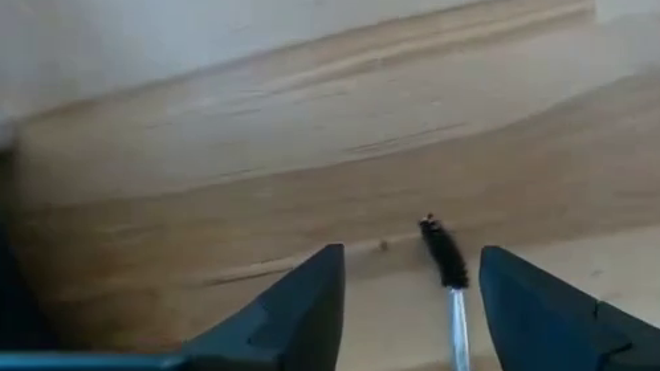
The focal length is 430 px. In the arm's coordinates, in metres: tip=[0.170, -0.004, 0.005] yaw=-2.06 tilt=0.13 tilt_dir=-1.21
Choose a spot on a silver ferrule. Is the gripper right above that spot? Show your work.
Silver ferrule: at (461, 366)
Spot straight below the gripper: (409, 240)
Error right in the image ≈ 0.019 m
Error up in the image ≈ -0.046 m
Image right, in the arm's axes = (cos(yaw), sin(yaw)) = (cos(-2.06), sin(-2.06)) = (-0.470, -0.883)
Image up, in the arm's axes = (-sin(yaw), cos(yaw)) = (0.883, -0.470)
Move = error right · image right + error up · image up = 0.019 · (-0.470, -0.883) + (-0.046) · (0.883, -0.470) = (-0.050, 0.005) m
New position = tip + move = (0.170, -0.004) + (-0.050, 0.005) = (0.120, 0.001) m
Distance to move = √((-0.050)² + 0.005²) = 0.050 m
Lined up (within 0.02 m)? 0.050 ≥ 0.02, so no
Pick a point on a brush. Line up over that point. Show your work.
Brush: at (440, 244)
Spot straight below the gripper: (409, 240)
Error right in the image ≈ 0.009 m
Error up in the image ≈ -0.001 m
Image right, in the arm's axes = (cos(yaw), sin(yaw)) = (cos(-2.06), sin(-2.06)) = (-0.470, -0.883)
Image up, in the arm's axes = (-sin(yaw), cos(yaw)) = (0.883, -0.470)
Move = error right · image right + error up · image up = 0.009 · (-0.470, -0.883) + (-0.001) · (0.883, -0.470) = (-0.005, -0.007) m
New position = tip + move = (0.170, -0.004) + (-0.005, -0.007) = (0.165, -0.011) m
Distance to move = √((-0.005)² + (-0.007)²) = 0.009 m
Lined up before moving (within 0.02 m)? 0.009 < 0.02, so yes
